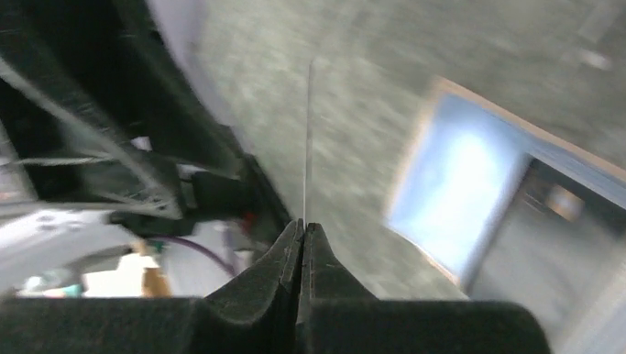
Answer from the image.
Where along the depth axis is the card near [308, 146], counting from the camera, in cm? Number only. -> 36.2
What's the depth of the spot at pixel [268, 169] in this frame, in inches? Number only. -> 17.2
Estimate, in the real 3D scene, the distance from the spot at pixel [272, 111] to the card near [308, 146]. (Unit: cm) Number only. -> 7.4
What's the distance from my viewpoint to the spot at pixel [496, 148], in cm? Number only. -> 20.6
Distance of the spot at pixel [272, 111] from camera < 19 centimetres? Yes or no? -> No
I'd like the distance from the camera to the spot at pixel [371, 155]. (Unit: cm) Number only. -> 29.2
